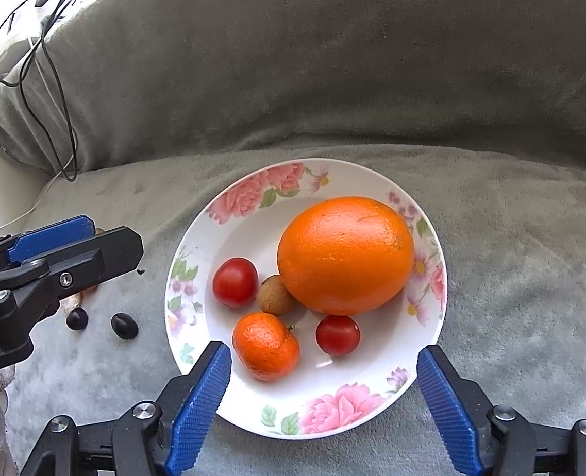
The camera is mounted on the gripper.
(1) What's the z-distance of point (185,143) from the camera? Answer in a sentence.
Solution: In this image, the depth of point (185,143) is roughly 34 cm.
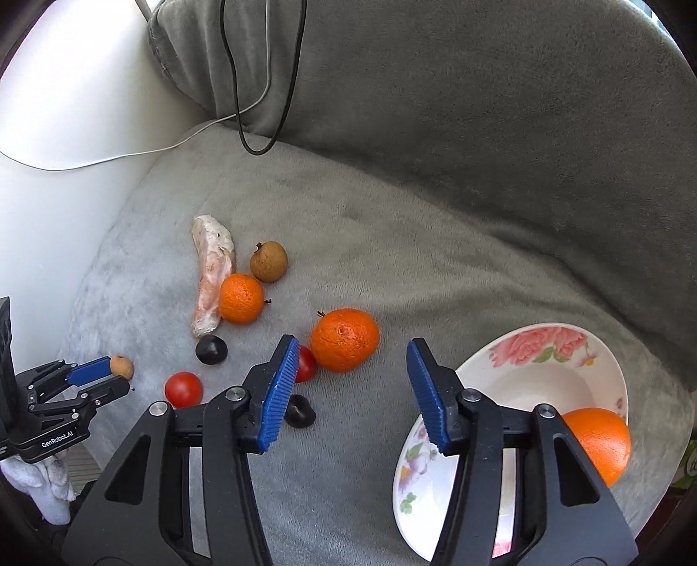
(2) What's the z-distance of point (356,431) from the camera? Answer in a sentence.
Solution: In this image, the depth of point (356,431) is roughly 15 cm.
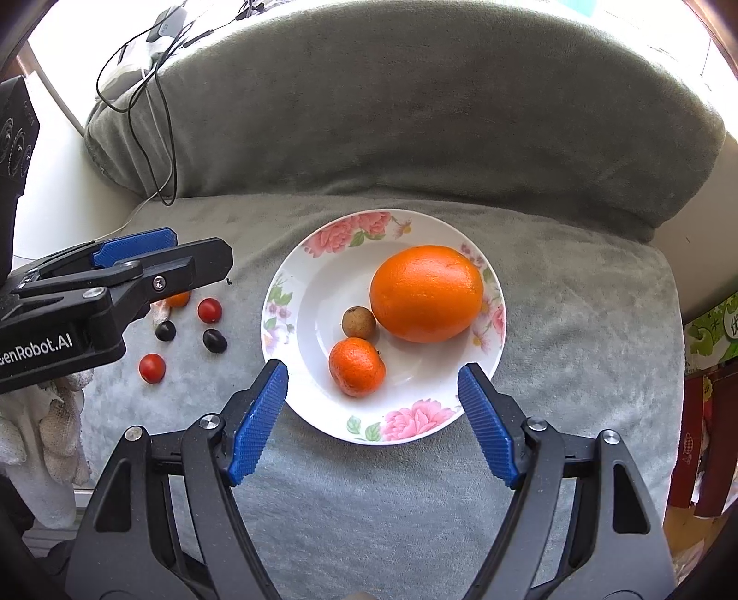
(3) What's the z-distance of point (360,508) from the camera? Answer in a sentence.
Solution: In this image, the depth of point (360,508) is roughly 16 cm.
